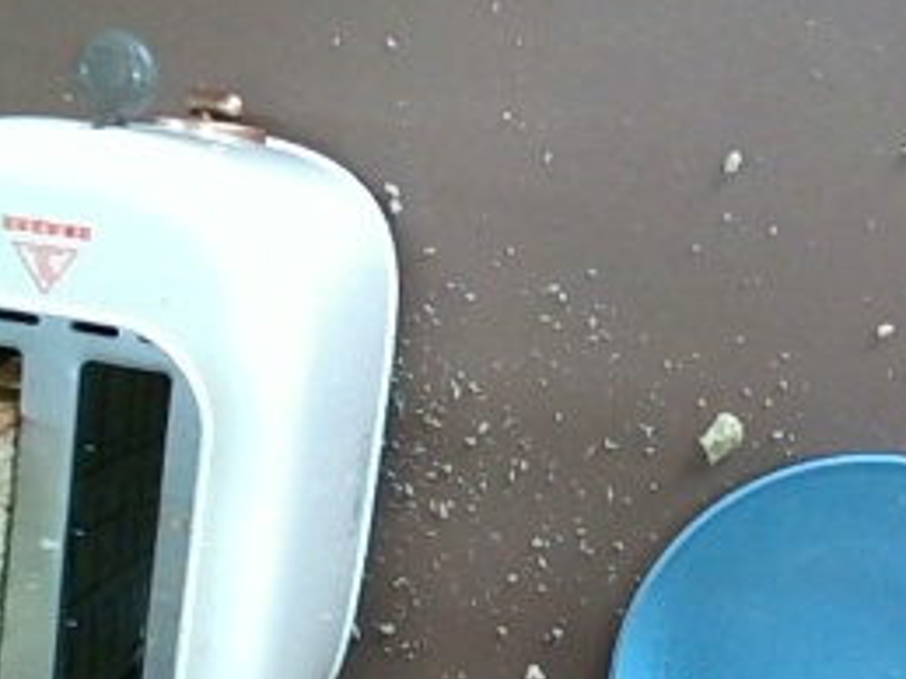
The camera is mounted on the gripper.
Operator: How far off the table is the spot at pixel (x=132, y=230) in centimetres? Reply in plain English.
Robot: It's 16.3 centimeters up.
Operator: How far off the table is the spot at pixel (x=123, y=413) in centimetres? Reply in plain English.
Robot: It's 13.3 centimeters up.
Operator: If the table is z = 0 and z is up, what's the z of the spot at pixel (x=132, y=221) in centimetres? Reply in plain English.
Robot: It's 16.2 centimeters up.
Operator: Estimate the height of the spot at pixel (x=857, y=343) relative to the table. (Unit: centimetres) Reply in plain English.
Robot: Its height is 0.0 centimeters.
